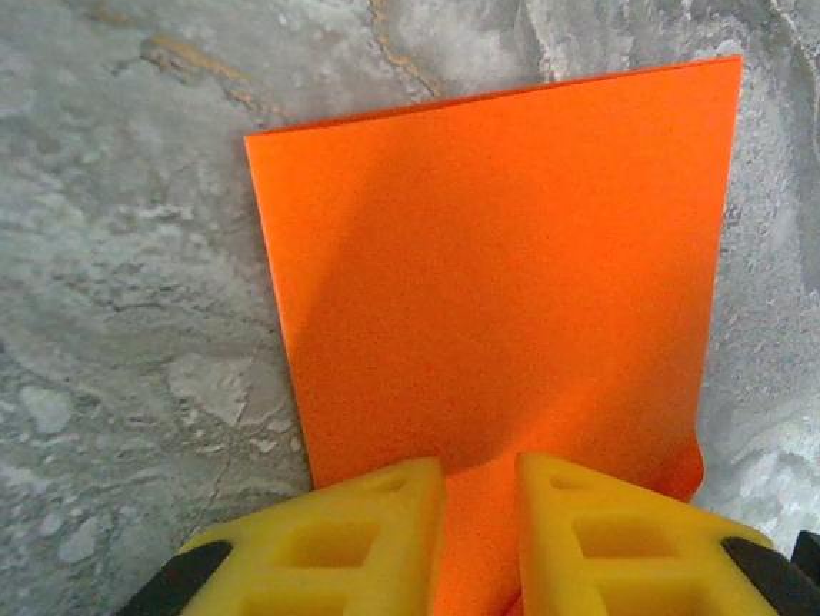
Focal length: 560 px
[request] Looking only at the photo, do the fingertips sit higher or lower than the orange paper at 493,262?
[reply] lower
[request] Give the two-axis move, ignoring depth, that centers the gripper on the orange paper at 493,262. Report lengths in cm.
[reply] right 0.3 cm and up 3.7 cm
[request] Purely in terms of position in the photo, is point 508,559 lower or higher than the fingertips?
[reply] lower
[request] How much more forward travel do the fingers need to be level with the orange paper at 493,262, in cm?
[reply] around 0.8 cm
